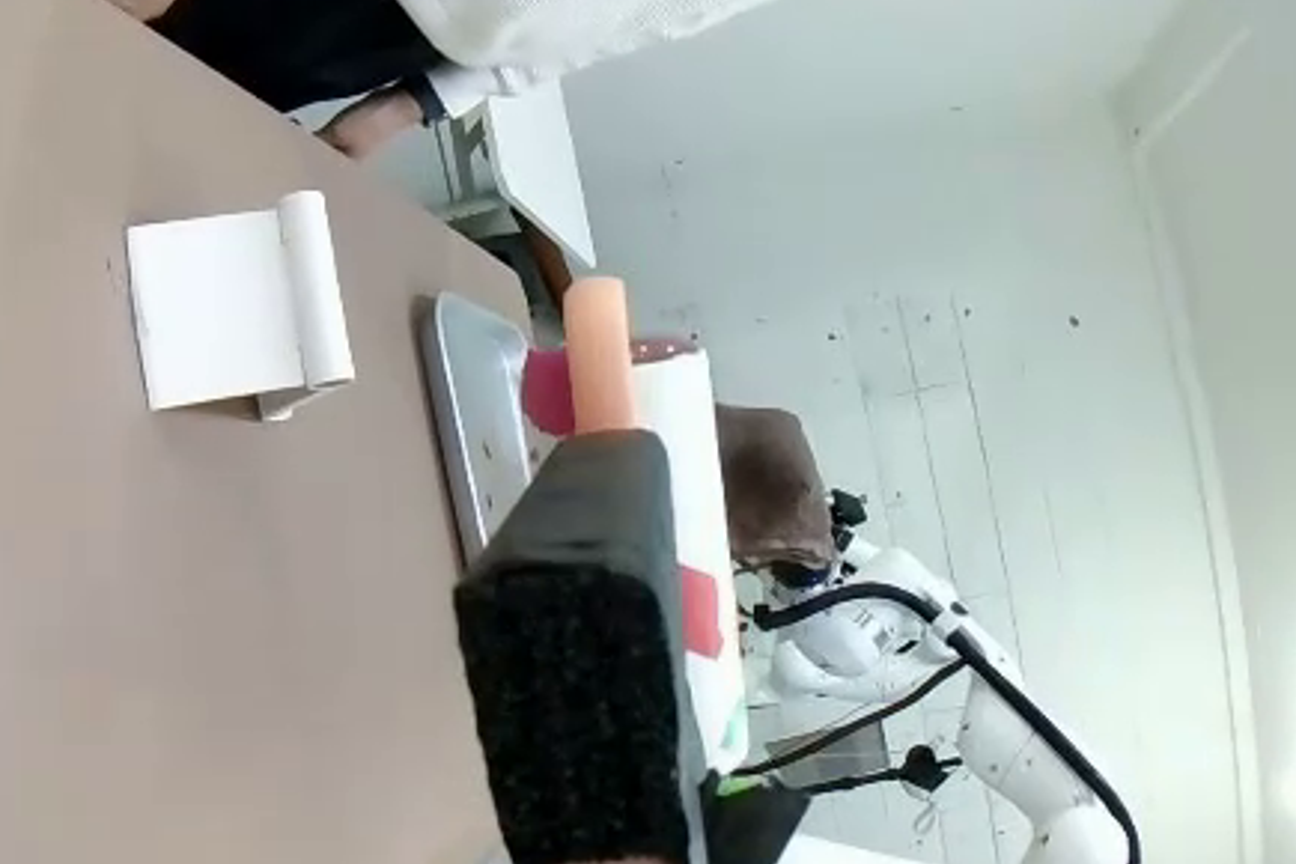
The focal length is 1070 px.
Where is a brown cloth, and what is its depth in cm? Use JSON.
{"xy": [776, 516], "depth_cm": 103.7}
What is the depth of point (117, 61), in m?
0.507
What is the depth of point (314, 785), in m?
0.622
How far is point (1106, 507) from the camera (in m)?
3.823
